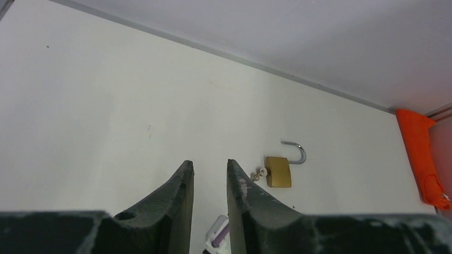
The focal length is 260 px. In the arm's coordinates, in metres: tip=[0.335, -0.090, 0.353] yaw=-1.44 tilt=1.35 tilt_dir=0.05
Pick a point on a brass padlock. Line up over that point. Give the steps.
Brass padlock: pixel (278, 164)
Where the gripper would land: (149, 226)
Error right in the picture ≈ 0.262 m
Error up in the picture ≈ 0.133 m
Picture right, in the arm's axes = (cos(yaw), sin(yaw)) = (cos(-1.44), sin(-1.44)) = (0.130, -0.991)
Picture up, in the arm's axes = (-sin(yaw), cos(yaw)) = (0.991, 0.130)
Move = error right * picture right + error up * picture up = 0.262 * (0.130, -0.991) + 0.133 * (0.991, 0.130) = (0.166, -0.242) m
New position = tip + move = (0.335, -0.090) + (0.166, -0.242) = (0.501, -0.332) m
Distance to move = sqrt(0.166^2 + (-0.242)^2) = 0.293 m
Lined up before moving (within 0.02 m)? 0.293 >= 0.02, so no
